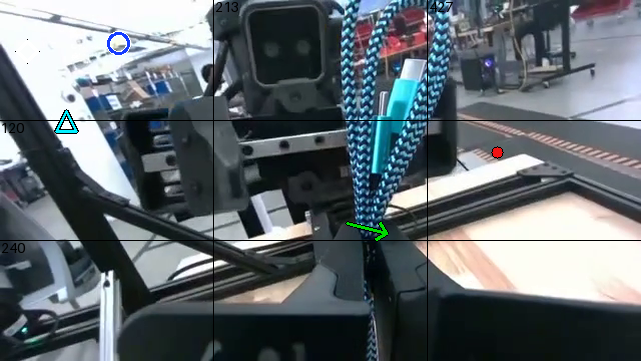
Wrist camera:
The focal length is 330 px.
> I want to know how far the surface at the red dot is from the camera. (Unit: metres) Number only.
2.80
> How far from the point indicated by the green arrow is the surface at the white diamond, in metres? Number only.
4.60
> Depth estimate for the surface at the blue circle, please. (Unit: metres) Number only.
4.28
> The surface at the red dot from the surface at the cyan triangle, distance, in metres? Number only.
4.43
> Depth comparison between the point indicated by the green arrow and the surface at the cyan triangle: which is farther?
surface at the cyan triangle
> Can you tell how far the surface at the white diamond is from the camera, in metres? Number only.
3.26
